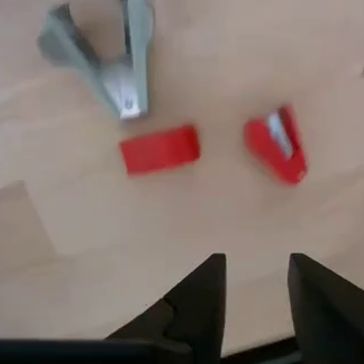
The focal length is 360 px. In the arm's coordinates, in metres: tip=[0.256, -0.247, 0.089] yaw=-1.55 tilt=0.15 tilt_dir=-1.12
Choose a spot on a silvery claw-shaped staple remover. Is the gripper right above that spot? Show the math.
Silvery claw-shaped staple remover: pixel (109, 66)
Spot straight below the gripper: (216, 190)
Offset right in the image ~ -0.054 m
Offset up in the image ~ 0.065 m
Image right, in the arm's axes = (cos(yaw), sin(yaw)) = (cos(-1.55), sin(-1.55)) = (0.021, -1.000)
Image up, in the arm's axes = (-sin(yaw), cos(yaw)) = (1.000, 0.021)
Move = offset right * image right + offset up * image up = -0.054 * (0.021, -1.000) + 0.065 * (1.000, 0.021) = (0.064, 0.055) m
New position = tip + move = (0.256, -0.247) + (0.064, 0.055) = (0.320, -0.192) m
Distance to move = sqrt(0.064**2 + 0.055**2) = 0.084 m
Lined up (within 0.02 m)? 0.084 >= 0.02, so no
